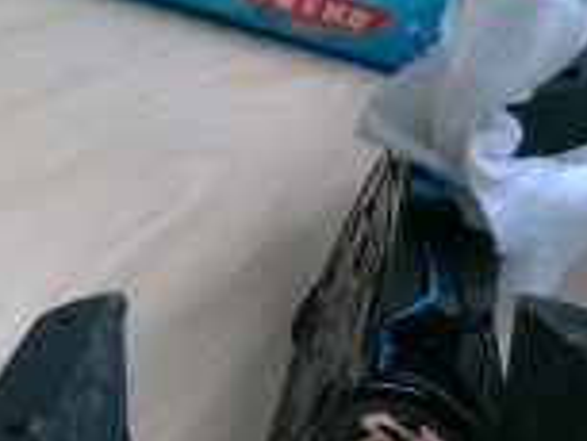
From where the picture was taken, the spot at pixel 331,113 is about 31.2 cm away.
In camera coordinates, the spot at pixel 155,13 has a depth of 32.1 cm.
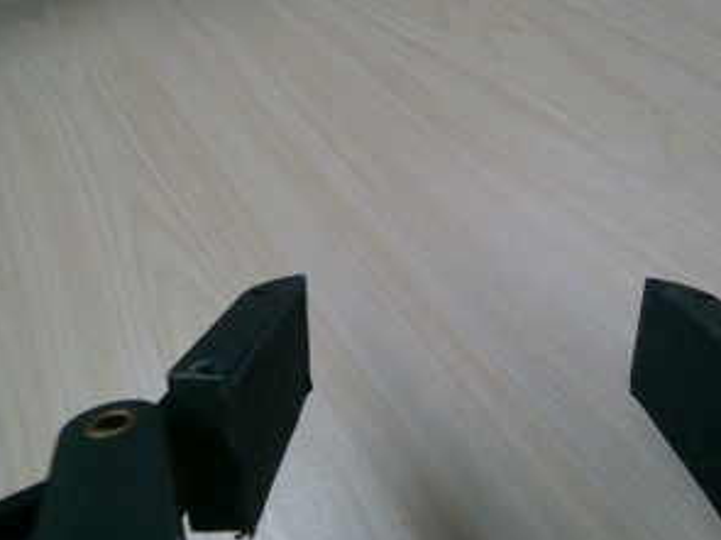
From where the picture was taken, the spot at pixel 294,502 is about 14.0 cm away.
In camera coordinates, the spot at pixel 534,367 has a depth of 14.6 cm.
